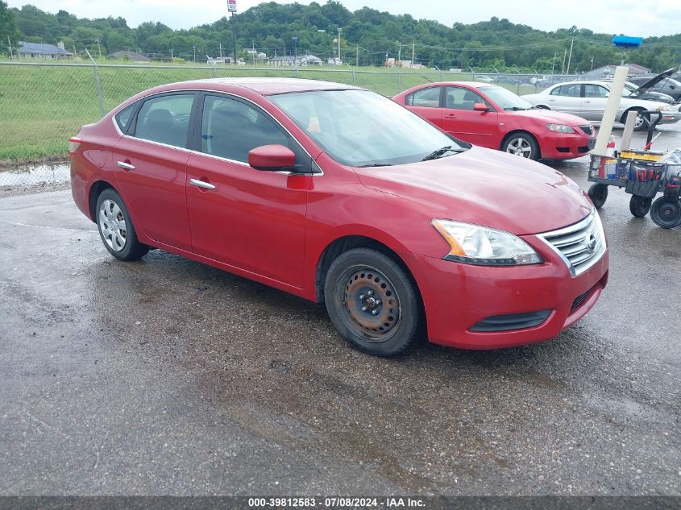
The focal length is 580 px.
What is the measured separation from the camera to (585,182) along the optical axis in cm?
952

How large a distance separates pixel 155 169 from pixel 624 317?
12.6ft

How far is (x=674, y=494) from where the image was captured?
247 cm

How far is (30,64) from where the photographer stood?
37.7ft

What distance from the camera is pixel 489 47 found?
208 feet

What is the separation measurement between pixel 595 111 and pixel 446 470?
16.6 m

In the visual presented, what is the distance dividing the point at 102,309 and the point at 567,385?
3.37m

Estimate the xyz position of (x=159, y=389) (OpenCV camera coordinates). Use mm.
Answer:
(-1042, 777, 3340)

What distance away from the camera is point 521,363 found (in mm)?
3607

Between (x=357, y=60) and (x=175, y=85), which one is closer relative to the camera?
(x=175, y=85)

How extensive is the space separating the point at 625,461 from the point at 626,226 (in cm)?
486

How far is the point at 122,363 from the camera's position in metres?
3.65

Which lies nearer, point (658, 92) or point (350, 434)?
point (350, 434)

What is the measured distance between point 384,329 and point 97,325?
2131 mm

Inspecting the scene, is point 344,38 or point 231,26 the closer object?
point 231,26

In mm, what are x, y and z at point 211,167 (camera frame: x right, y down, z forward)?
(-967, -659, 4340)

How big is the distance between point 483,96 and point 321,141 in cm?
796

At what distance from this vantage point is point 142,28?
50.6 meters

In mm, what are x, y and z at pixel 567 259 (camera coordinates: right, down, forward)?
(1304, 23, 3320)

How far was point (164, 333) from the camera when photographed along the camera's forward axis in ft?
13.3

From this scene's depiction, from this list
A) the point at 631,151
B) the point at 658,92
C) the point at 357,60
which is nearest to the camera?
the point at 631,151

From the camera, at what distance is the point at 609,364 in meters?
3.57

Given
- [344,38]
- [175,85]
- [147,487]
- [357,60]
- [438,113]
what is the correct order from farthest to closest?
[344,38] → [357,60] → [438,113] → [175,85] → [147,487]
